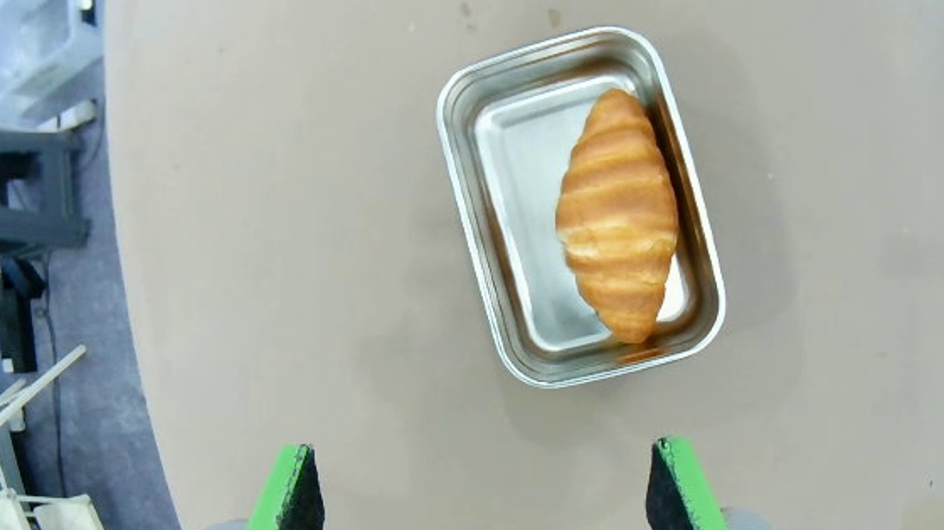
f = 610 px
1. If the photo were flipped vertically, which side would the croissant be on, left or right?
right
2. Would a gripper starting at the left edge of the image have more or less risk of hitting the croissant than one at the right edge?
less
